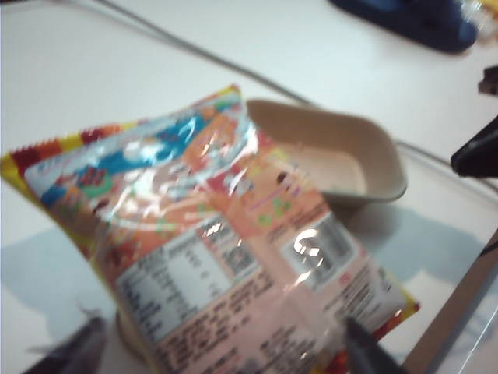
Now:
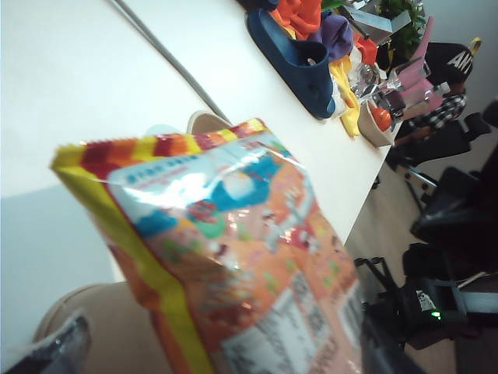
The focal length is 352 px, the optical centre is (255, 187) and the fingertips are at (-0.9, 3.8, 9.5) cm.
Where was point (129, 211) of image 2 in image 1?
[36, 191]
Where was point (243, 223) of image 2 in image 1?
[138, 180]
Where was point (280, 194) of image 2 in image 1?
[200, 146]
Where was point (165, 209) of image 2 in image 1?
[59, 183]
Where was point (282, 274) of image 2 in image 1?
[185, 218]
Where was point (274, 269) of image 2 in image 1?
[173, 214]
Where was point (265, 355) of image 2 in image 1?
[150, 290]
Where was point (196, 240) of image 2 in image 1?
[79, 201]
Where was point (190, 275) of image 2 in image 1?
[86, 230]
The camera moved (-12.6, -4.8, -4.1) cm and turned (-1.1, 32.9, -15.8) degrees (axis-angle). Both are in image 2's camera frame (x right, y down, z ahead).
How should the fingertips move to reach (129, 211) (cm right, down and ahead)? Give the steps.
Same point in image 1: (36, 191)
Lens distortion: small
Without the rotation = (36, 191) rotated by (1.1, -32.9, 15.8) degrees = (-468, 19)
Disparity in x = -468 - 129 = -597 px
Pixels from centre = -468 - 255 = -723 px
Depth = (focal length * move right - pixels from centre * move ahead) / disparity = (352 * (-12.6) - (-723) * (-4.1)) / (-597) = (-4435.2 - 2964.3) / (-597) = -7399.5 / (-597) = 12.4 cm
Right of the camera = (x - centre x) * depth / focal length = (129 - 255) * 12.4 / 352 = -4.4 cm
Down from the camera = (y - centre y) * depth / focal length = (211 - 187) * 12.4 / 352 = 0.8 cm
From the fingertips = (right, down, depth) - fingertips = (-4.4, 0.8, 12.4) - (-0.9, 3.8, 9.5) = (-3.5, -3.0, 2.9) cm
Between the fingers? no
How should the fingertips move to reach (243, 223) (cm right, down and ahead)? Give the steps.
Same point in image 1: (138, 180)
Lens distortion: small
Without the rotation = (138, 180) rotated by (1.1, -32.9, 15.8) degrees = (-168, 82)
Disparity in x = -168 - 243 = -411 px
Pixels from centre = -168 - 255 = -423 px
Depth = (focal length * move right - pixels from centre * move ahead) / disparity = (352 * (-12.6) - (-423) * (-4.1)) / (-411) = (-4435.2 - 1734.3) / (-411) = -6169.5 / (-411) = 15.0 cm
Right of the camera = (x - centre x) * depth / focal length = (243 - 255) * 15.0 / 352 = -0.5 cm
Down from the camera = (y - centre y) * depth / focal length = (223 - 187) * 15.0 / 352 = 1.5 cm
From the fingertips = (right, down, depth) - fingertips = (-0.5, 1.5, 15.0) - (-0.9, 3.8, 9.5) = (0.4, -2.3, 5.5) cm
Between the fingers? no
